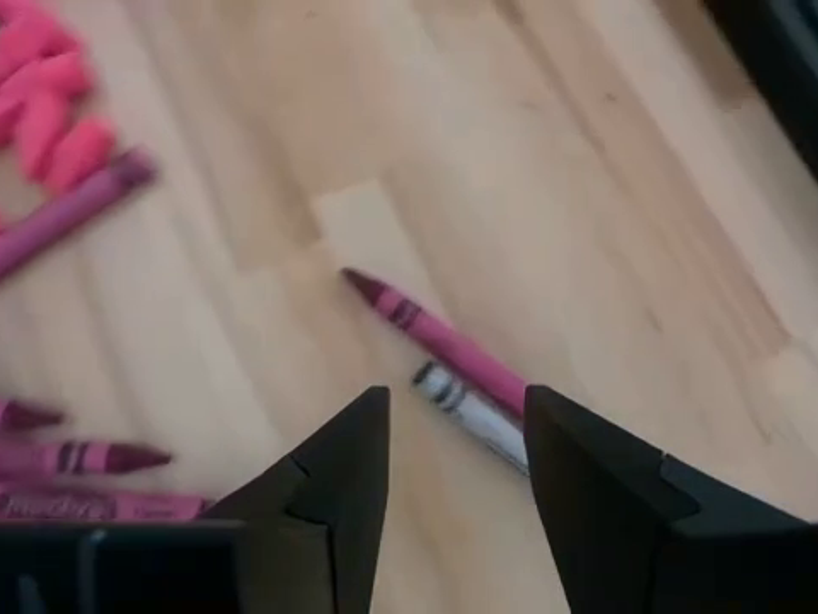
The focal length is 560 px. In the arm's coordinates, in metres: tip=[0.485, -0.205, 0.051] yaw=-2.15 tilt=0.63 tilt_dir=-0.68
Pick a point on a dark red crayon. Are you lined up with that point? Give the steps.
Dark red crayon: at (432, 338)
Going straight down, the gripper lands at: (438, 421)
Error right in the image ≈ -0.003 m
Error up in the image ≈ 0.022 m
Image right, in the arm's axes = (cos(yaw), sin(yaw)) = (cos(-2.15), sin(-2.15)) = (-0.547, -0.837)
Image up, in the arm's axes = (-sin(yaw), cos(yaw)) = (0.837, -0.547)
Move = error right × image right + error up × image up = -0.003 × (-0.547, -0.837) + 0.022 × (0.837, -0.547) = (0.020, -0.010) m
Target = tip + move = (0.485, -0.205) + (0.020, -0.010) = (0.505, -0.215) m
Distance to move = √(0.020² + (-0.010)²) = 0.022 m
Lined up (within 0.02 m)? 0.022 ≥ 0.02, so no
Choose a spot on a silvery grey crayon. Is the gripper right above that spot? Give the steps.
Silvery grey crayon: at (464, 410)
Going straight down, the gripper lands at: (438, 421)
Error right in the image ≈ 0.008 m
Error up in the image ≈ 0.003 m
Image right, in the arm's axes = (cos(yaw), sin(yaw)) = (cos(-2.15), sin(-2.15)) = (-0.547, -0.837)
Image up, in the arm's axes = (-sin(yaw), cos(yaw)) = (0.837, -0.547)
Move = error right × image right + error up × image up = 0.008 × (-0.547, -0.837) + 0.003 × (0.837, -0.547) = (-0.002, -0.008) m
Target = tip + move = (0.485, -0.205) + (-0.002, -0.008) = (0.483, -0.213) m
Distance to move = √((-0.002)² + (-0.008)²) = 0.008 m
Lined up (within 0.02 m)? 0.008 < 0.02, so yes
